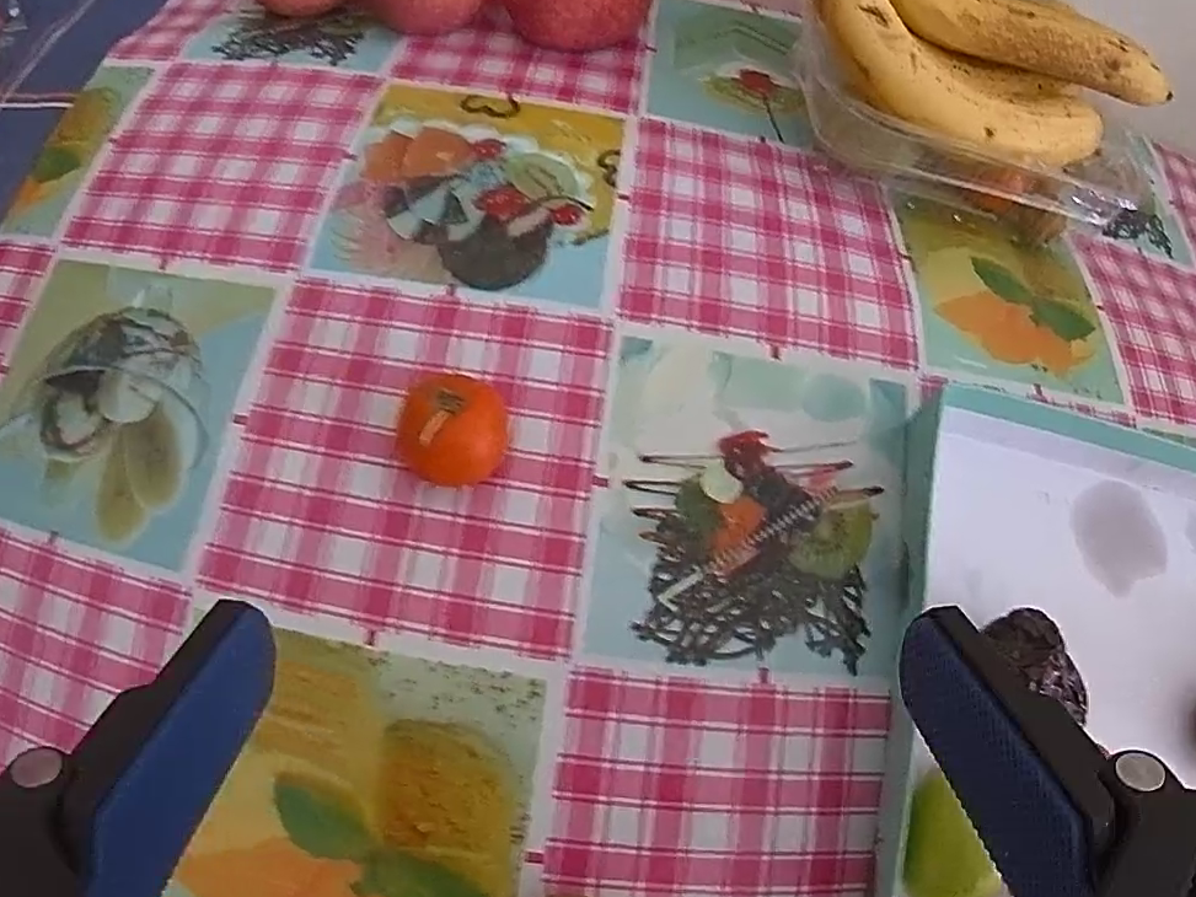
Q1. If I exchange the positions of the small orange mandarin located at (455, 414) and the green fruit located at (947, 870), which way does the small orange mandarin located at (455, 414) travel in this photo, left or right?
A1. right

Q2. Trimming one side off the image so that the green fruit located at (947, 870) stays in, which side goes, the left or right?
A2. left

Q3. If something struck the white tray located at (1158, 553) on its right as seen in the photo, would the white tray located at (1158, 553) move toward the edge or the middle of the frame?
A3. the middle

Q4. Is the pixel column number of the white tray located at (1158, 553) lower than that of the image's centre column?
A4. no

